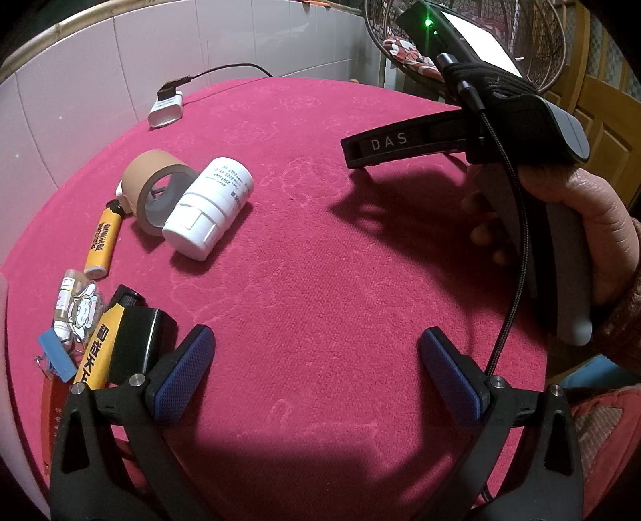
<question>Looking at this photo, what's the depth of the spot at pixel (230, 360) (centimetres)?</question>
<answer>10.4 cm or so.</answer>
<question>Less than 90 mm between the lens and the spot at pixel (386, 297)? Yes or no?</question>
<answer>no</answer>
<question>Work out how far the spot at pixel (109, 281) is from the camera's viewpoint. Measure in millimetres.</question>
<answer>126 mm.</answer>
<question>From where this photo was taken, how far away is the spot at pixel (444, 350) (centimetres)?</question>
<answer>Its depth is about 8.6 cm.</answer>
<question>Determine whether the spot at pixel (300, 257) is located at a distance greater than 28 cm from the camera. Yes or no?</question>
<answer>no</answer>
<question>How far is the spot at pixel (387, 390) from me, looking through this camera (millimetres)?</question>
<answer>Approximately 97 mm.</answer>
